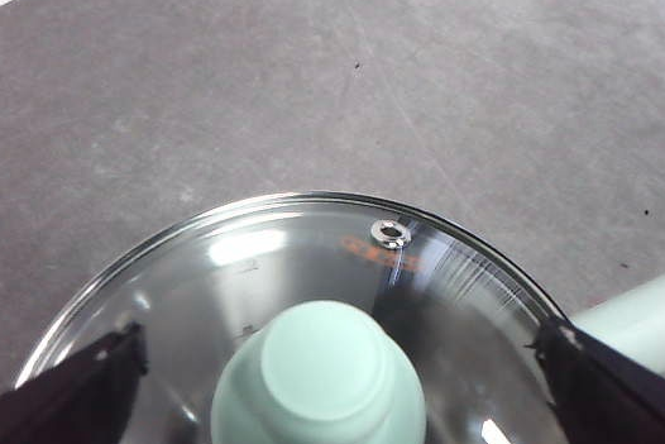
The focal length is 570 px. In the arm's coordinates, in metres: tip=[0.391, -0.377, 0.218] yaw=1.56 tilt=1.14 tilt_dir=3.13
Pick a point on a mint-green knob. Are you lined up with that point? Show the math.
Mint-green knob: pixel (317, 416)
Going straight down, the gripper lands at: (347, 337)
Gap right in the picture ~ -0.006 m
Gap up in the picture ~ -0.019 m
Picture right, in the arm's axes = (cos(yaw), sin(yaw)) = (cos(1.56), sin(1.56)) = (0.011, 1.000)
Picture up, in the arm's axes = (-sin(yaw), cos(yaw)) = (-1.000, 0.011)
Move = gap right * picture right + gap up * picture up = -0.006 * (0.011, 1.000) + (-0.019) * (-1.000, 0.011) = (0.019, -0.006) m
New position = tip + move = (0.391, -0.377) + (0.019, -0.006) = (0.410, -0.383) m
Distance to move = sqrt(0.019**2 + (-0.006)**2) = 0.01992 m
Lined up (within 0.02 m)? 0.01992 < 0.02, so yes
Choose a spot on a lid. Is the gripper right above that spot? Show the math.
Lid: pixel (211, 280)
Going straight down, the gripper lands at: (347, 337)
Gap right in the picture ~ -0.038 m
Gap up in the picture ~ 0.033 m
Picture right, in the arm's axes = (cos(yaw), sin(yaw)) = (cos(1.56), sin(1.56)) = (0.011, 1.000)
Picture up, in the arm's axes = (-sin(yaw), cos(yaw)) = (-1.000, 0.011)
Move = gap right * picture right + gap up * picture up = -0.038 * (0.011, 1.000) + 0.033 * (-1.000, 0.011) = (-0.033, -0.038) m
New position = tip + move = (0.391, -0.377) + (-0.033, -0.038) = (0.358, -0.415) m
Distance to move = sqrt((-0.033)**2 + (-0.038)**2) = 0.050 m
Lined up (within 0.02 m)? 0.050 >= 0.02, so no
